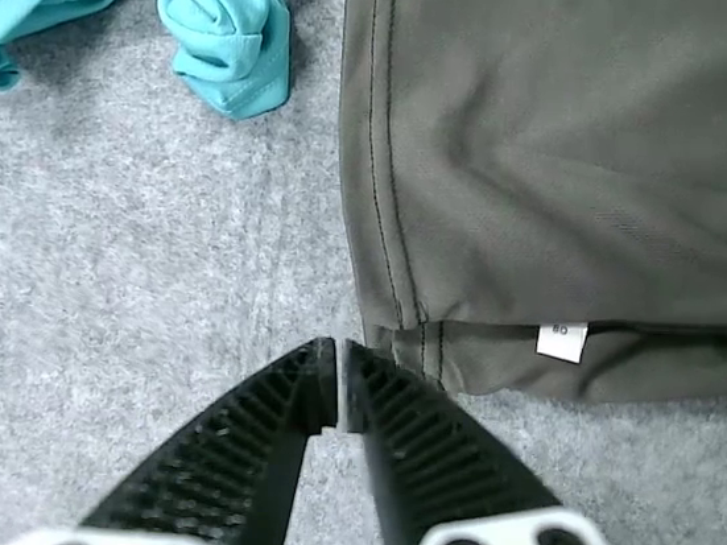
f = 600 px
Looking at this photo, what's the depth of the white tag located at (561,341)? In inches, please. Answer in JSON. Answer: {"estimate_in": 8.4}
Of the two, the spot at pixel (42,271) and the spot at pixel (189,4), which one is farther back? Answer in JSON. Answer: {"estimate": "spot at pixel (42,271)"}
How far does the spot at pixel (610,110) lie from the point of view of this shot? In inches, please. Answer in JSON. Answer: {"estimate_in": 8.3}
How far is the spot at pixel (210,495) from me, looking through this camera? In inches, please. Answer in JSON. Answer: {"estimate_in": 3.4}
How far back from the lens is the spot at pixel (288,70)? In inches, please. Answer in JSON. Answer: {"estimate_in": 8.9}
Tell me how far into the scene the spot at pixel (383,257) sits, measured from the camera. In inches, please. Answer in JSON. Answer: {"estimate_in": 8.5}
